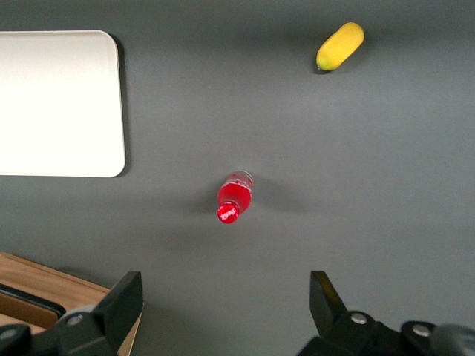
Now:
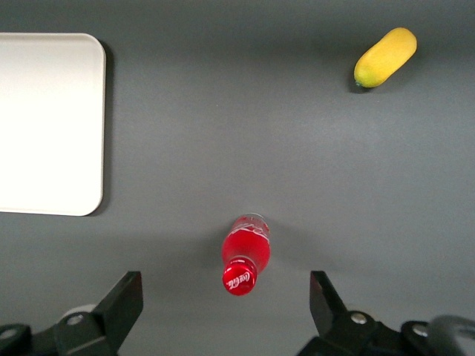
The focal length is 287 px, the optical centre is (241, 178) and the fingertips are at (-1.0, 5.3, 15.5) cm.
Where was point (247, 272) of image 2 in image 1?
[232, 209]
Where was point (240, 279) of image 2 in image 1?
[228, 213]
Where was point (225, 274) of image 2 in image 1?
[219, 211]
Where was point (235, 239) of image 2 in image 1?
[226, 189]
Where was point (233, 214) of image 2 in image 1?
[226, 172]
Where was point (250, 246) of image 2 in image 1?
[236, 194]
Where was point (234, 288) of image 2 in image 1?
[225, 219]
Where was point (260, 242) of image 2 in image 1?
[243, 191]
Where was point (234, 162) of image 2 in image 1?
[225, 132]
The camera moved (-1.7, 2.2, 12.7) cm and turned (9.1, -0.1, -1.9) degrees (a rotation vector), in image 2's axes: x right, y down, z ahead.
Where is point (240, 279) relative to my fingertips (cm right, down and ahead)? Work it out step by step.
Match in image 1: (228, 213)
Lens distortion: small
Corrected for the turn = (228, 213) rotated by (-9.1, 0.1, 1.9) degrees = (226, 260)
Parallax in y = 260 - 279 = -19 px
Pixels from centre = 260 - 178 = 82 px
Depth = (focal length · move down - pixels from centre · move ahead) / parallax = (287 · 2.2 - 82 · 12.7) / (-19) = (631.4 - 1041.4) / (-19) = -410 / (-19) = 21.6 cm
Right of the camera = (x - centre x) · depth / focal length = (240 - 241) · 21.6 / 287 = -0.1 cm
Down from the camera = (y - centre y) · depth / focal length = (279 - 178) · 21.6 / 287 = 7.6 cm
From the fingertips = (right, down, depth) - fingertips = (-0.1, 7.6, 21.6) - (-1.0, 5.3, 15.5) = (0.9, 2.3, 6.1) cm
Is that point where the fingertips would close? no
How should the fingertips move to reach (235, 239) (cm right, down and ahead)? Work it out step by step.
Match in image 1: (226, 189)
Lens distortion: small
Corrected for the turn = (226, 189) rotated by (-9.1, 0.1, 1.9) degrees = (225, 235)
Parallax in x = 225 - 235 = -10 px
Pixels from centre = 225 - 241 = -16 px
Depth = (focal length · move right - pixels from centre · move ahead) / parallax = (287 · (-1.7) - (-16) · 12.7) / (-10) = (-487.9 - (-203.2)) / (-10) = -284.7 / (-10) = 28.5 cm
Right of the camera = (x - centre x) · depth / focal length = (235 - 241) · 28.5 / 287 = -0.6 cm
Down from the camera = (y - centre y) · depth / focal length = (239 - 178) · 28.5 / 287 = 6.1 cm
From the fingertips = (right, down, depth) - fingertips = (-0.6, 6.1, 28.5) - (-1.0, 5.3, 15.5) = (0.4, 0.8, 13.0) cm
Is that point where the fingertips would close? no
